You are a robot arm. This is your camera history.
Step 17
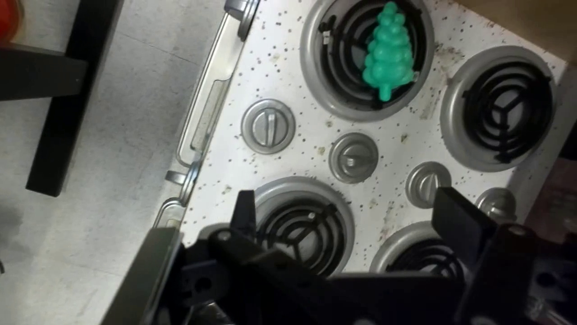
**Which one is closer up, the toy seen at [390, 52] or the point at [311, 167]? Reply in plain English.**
The toy seen at [390, 52], by the look of it.

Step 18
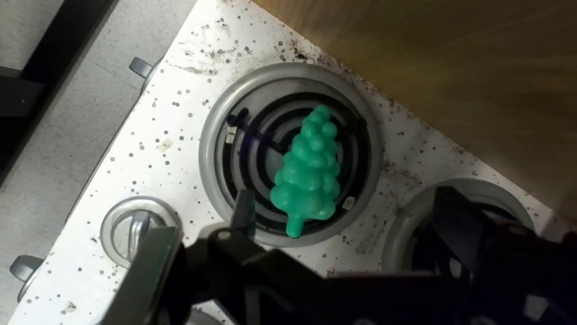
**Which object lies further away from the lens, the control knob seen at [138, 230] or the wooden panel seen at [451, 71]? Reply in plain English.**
Looks like the control knob.

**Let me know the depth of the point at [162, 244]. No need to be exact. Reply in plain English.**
10cm, roughly.

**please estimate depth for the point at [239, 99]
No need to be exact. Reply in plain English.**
It's 23cm away.

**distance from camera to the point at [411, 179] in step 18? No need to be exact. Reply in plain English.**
Roughly 27cm.

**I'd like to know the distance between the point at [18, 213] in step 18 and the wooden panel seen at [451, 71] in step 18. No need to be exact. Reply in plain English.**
Just about 90cm.

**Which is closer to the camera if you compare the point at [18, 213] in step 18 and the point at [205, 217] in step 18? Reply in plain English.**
Should be the point at [205, 217] in step 18.

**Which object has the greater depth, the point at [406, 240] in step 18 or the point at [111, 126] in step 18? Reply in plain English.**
The point at [111, 126] in step 18 lies farther out.

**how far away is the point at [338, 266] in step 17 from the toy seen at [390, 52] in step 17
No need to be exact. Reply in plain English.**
That's roughly 23cm.

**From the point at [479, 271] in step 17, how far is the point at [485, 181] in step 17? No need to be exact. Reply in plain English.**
35cm

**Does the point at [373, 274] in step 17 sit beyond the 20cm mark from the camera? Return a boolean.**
False

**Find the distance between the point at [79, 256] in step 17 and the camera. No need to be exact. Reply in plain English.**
Depth: 86cm.

